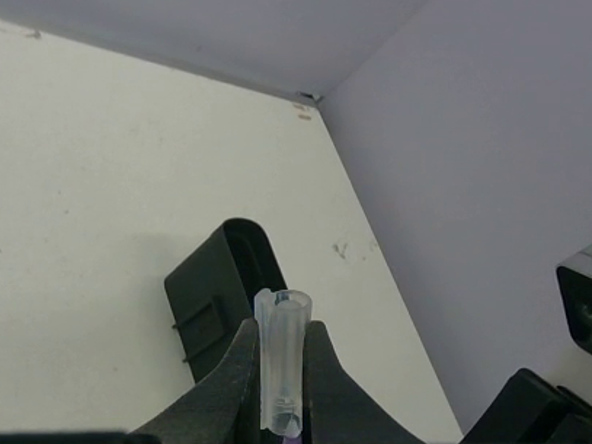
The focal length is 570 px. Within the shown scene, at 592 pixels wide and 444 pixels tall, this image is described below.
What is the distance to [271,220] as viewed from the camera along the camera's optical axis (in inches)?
27.39

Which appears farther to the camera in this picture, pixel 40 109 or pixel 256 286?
pixel 40 109

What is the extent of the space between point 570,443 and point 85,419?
1.150 feet

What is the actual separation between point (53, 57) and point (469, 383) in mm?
654

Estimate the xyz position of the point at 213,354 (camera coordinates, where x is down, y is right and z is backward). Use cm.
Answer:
(11.3, -7.1, -47.9)

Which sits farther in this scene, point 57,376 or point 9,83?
point 9,83

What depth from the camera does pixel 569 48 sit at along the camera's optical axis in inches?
28.45

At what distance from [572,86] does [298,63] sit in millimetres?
386

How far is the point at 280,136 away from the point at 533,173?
1.132ft

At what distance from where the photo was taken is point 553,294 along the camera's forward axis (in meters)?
0.71

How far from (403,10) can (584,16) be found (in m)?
0.25

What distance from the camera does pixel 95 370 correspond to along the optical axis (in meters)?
0.44

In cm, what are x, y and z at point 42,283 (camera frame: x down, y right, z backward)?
(4.9, -20.2, -45.4)

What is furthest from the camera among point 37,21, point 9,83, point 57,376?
point 37,21

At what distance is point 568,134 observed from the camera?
71.5 cm

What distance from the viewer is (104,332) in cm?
46.6

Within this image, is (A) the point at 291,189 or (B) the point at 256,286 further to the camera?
(A) the point at 291,189

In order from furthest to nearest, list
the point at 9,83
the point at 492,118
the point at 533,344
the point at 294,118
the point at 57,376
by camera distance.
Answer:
1. the point at 294,118
2. the point at 492,118
3. the point at 533,344
4. the point at 9,83
5. the point at 57,376

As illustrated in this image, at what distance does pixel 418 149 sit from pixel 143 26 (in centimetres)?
41.6

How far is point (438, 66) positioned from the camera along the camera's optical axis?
846mm

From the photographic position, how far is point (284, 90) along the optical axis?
91.8 centimetres

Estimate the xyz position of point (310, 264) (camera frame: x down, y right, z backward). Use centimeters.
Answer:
(5.3, 1.8, -70.2)

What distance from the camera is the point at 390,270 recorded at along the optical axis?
87.1 cm
